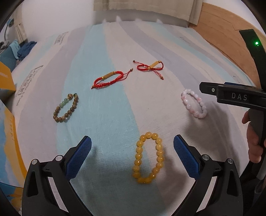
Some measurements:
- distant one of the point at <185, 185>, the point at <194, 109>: point at <194, 109>
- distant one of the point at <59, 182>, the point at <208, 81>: point at <208, 81>
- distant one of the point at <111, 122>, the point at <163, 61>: point at <163, 61>
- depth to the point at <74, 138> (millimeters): 146
